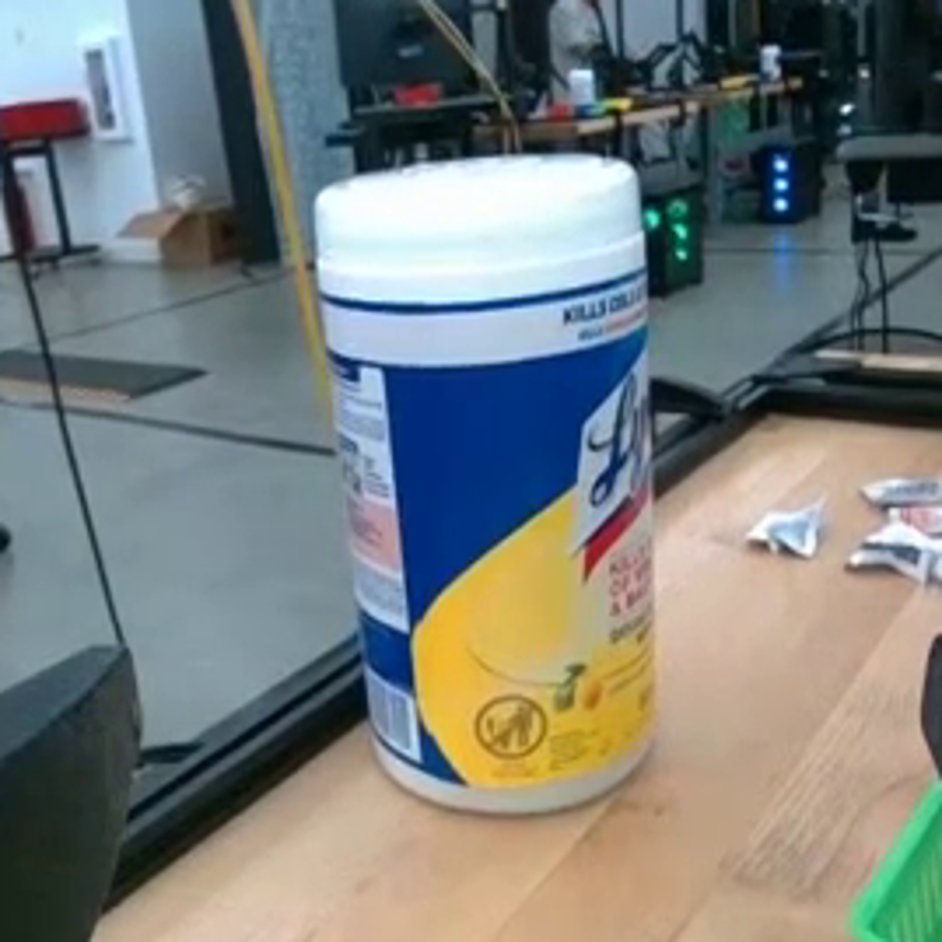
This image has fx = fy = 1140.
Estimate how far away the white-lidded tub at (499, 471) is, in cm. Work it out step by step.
Real span: about 9.4 cm
Edges: (347, 502), (650, 471)
Span in the image = sqrt((650 - 347)^2 + (502 - 471)^2) = 305 px
Depth = focal length * real span / span in the image = 1140 * 9.4 / 305 = 35.1 cm
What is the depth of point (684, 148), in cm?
456.3
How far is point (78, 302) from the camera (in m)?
4.89
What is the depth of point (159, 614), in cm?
215.0
